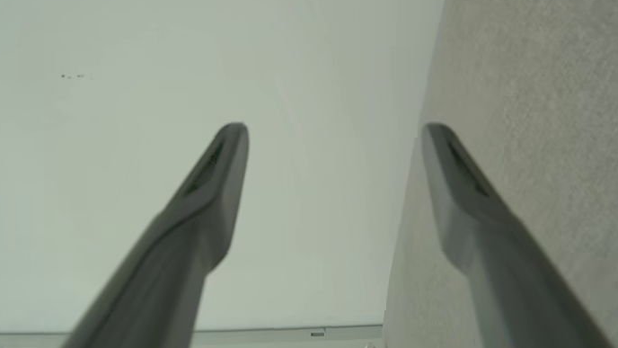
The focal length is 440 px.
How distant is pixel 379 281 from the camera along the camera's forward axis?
42.60 inches

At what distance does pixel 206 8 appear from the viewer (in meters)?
0.61

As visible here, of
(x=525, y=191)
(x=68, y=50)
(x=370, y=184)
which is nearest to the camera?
(x=525, y=191)

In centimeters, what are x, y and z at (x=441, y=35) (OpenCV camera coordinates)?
(12.2, -12.7, 38.6)

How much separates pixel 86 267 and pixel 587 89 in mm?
1097

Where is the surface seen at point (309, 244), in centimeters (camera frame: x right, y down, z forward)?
(0.2, 15.0, 98.5)

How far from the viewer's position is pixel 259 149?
789mm

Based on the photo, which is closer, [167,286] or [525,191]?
[167,286]

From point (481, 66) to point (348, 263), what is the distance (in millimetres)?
795

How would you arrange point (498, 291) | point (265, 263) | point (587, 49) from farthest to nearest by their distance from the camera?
1. point (265, 263)
2. point (587, 49)
3. point (498, 291)

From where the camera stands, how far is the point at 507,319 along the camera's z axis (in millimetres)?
67

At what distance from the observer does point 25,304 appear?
1.15 metres

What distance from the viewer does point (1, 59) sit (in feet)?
2.20

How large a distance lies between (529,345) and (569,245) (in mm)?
170

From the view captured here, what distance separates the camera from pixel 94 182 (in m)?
0.86

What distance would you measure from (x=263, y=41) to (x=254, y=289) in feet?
2.16

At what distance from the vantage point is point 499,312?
69mm

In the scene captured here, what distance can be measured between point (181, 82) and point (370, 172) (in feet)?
1.24

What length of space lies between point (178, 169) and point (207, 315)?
1.677ft

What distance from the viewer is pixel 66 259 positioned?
1024mm

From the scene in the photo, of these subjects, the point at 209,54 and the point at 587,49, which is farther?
the point at 209,54

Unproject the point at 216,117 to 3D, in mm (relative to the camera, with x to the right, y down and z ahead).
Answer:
(-156, -97, 745)
